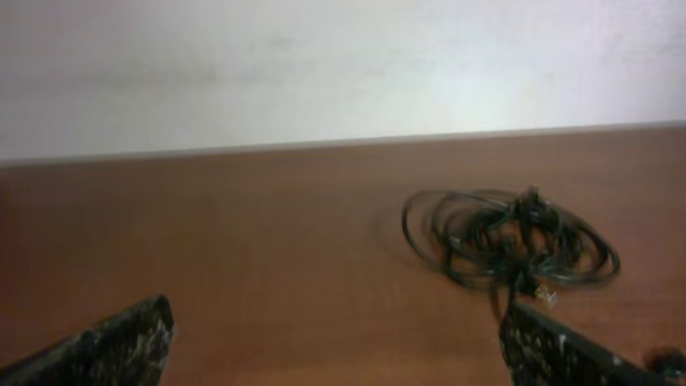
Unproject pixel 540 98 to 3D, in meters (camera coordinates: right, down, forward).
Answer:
(0.347, -0.170, 0.610)

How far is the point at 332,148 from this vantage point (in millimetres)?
607

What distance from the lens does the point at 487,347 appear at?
0.894ft

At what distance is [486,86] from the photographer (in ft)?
1.951

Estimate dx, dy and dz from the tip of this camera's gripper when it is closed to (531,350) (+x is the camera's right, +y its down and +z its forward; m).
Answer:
(0.046, 0.004, -0.012)

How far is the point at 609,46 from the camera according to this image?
0.570 m

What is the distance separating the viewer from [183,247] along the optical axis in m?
0.394

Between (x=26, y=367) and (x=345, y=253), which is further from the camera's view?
(x=345, y=253)

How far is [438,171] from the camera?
52.3 centimetres

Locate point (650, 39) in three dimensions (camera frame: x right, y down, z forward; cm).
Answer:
(50.4, -25.6, 56.7)

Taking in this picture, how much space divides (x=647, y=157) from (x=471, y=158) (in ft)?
0.891

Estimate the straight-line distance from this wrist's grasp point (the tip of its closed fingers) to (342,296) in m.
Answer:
0.236

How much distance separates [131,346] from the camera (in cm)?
7.6

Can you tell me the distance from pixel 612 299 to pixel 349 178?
33.1 centimetres

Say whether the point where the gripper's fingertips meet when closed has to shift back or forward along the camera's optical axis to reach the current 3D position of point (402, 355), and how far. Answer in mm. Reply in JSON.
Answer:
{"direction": "forward", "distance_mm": 175}

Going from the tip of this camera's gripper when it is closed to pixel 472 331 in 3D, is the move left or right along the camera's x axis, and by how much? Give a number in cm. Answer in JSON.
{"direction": "right", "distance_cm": 10.6}

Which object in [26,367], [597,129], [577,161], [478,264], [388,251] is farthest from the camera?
[597,129]

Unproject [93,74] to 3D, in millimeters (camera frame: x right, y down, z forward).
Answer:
(-400, -192, 550)

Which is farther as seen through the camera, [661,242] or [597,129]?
[597,129]

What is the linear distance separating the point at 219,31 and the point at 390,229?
399mm

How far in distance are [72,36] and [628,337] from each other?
76.9cm

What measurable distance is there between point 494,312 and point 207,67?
1.736 ft

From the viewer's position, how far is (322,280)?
34.1cm

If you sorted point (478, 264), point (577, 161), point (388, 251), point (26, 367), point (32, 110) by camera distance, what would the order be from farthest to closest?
point (32, 110) > point (577, 161) > point (388, 251) > point (478, 264) > point (26, 367)

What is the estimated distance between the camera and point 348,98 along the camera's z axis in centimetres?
59.3

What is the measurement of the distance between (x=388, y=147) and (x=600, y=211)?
31.5cm
